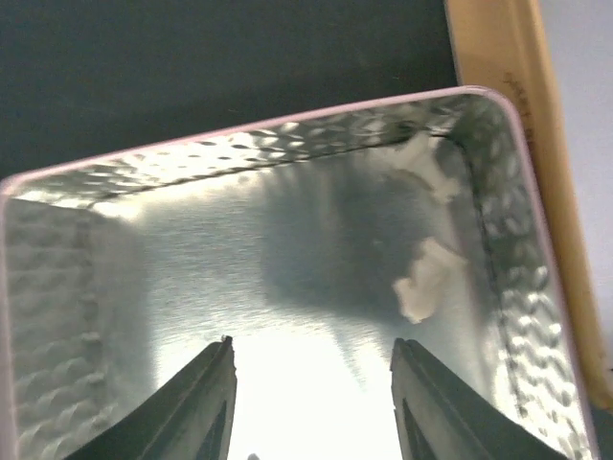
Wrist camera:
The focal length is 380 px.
[request] The surface at 454,67 further away than the surface at 409,430? (Y/N)
[reply] Y.
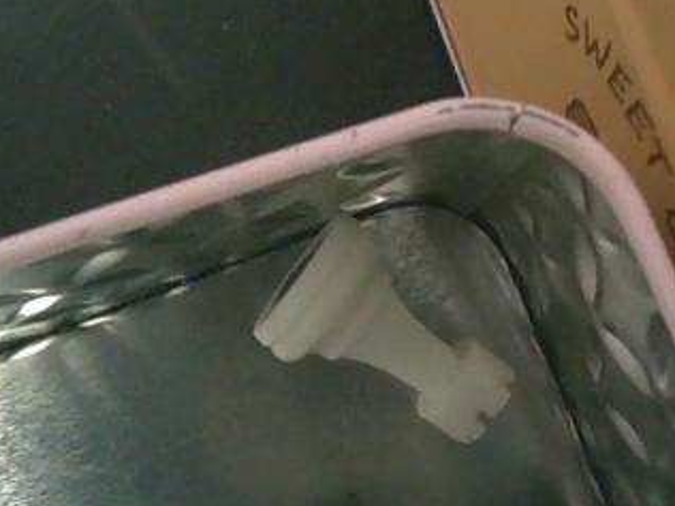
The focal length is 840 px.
[request] The surface at 195,314 further away than the surface at 584,223? (Y/N)
[reply] Y.
